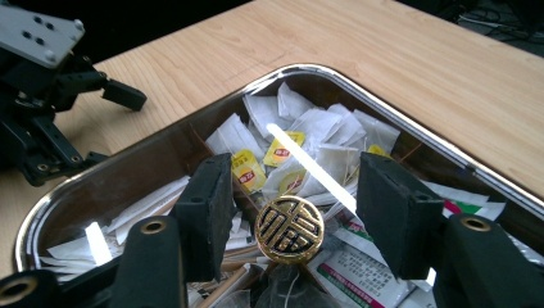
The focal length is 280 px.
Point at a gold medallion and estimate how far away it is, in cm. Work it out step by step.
Location: (289, 227)
Edge pixels: (255, 229), (323, 229)
Apparent size = 323 - 255 = 68 px
Real size: about 3.2 cm
Distance from the camera = focal length * real size / apparent size = 280 * 3.2 / 68 = 13.2 cm
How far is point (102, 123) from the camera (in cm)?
30.8
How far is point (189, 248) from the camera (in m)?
0.075
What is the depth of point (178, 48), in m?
0.394
